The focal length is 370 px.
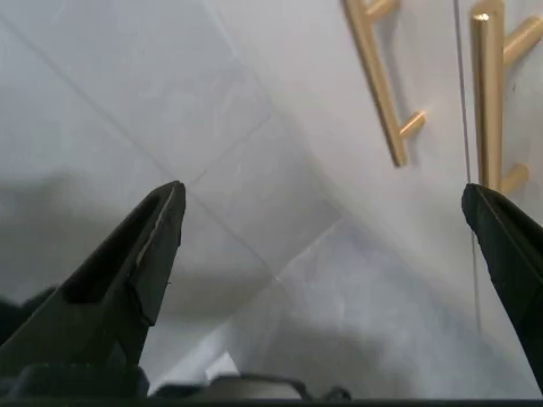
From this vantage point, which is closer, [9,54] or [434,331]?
[9,54]

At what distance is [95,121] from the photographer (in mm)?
527

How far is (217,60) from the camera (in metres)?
0.543

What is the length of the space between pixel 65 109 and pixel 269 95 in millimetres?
281

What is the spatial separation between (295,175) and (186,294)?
353 mm

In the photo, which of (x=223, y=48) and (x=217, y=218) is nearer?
(x=223, y=48)

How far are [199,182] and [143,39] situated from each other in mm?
258

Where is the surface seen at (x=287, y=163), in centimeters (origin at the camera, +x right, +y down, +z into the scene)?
(3.4, -7.8, 72.4)

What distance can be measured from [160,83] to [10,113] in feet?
0.598

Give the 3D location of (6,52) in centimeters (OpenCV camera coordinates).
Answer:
(-29.7, -17.1, 44.2)

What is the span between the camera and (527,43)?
15.1cm

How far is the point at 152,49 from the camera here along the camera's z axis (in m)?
0.500

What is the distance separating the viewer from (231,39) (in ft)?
1.715

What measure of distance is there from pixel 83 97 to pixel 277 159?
0.333 m

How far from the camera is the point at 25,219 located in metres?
0.576

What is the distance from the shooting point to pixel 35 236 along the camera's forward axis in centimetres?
60.1

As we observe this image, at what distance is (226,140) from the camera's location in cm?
63.3

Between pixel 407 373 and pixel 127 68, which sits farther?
pixel 407 373

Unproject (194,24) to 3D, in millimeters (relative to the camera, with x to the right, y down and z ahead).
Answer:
(-101, -239, 502)

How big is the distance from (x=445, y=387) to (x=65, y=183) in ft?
2.348

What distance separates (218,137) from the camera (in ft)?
2.037
